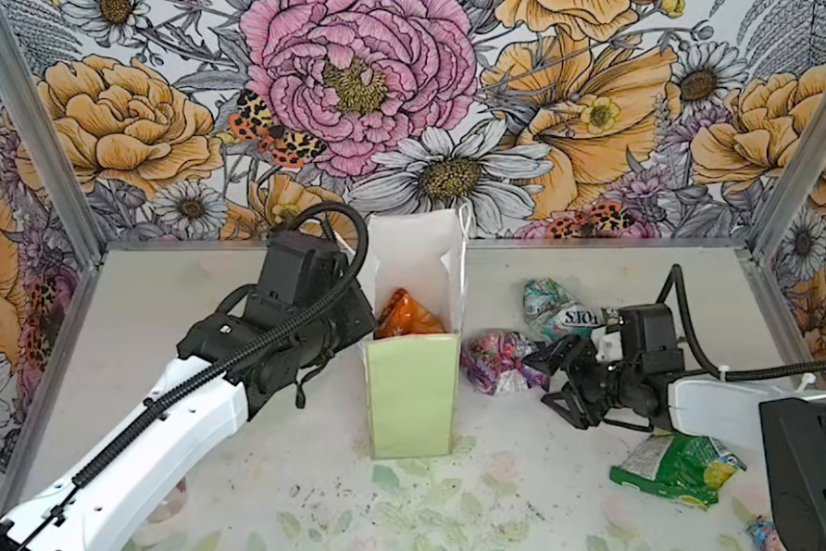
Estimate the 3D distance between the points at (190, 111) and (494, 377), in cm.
60.7
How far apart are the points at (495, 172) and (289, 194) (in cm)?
35.1
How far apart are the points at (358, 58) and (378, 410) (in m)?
0.50
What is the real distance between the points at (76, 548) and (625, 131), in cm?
96.7
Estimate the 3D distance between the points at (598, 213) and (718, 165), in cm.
20.4
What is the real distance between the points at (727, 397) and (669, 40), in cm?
57.5
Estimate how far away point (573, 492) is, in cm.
94.6
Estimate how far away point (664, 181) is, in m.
1.18
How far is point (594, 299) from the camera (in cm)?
112.5
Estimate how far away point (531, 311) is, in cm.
110.3
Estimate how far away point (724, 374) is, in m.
0.69
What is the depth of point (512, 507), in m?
0.93
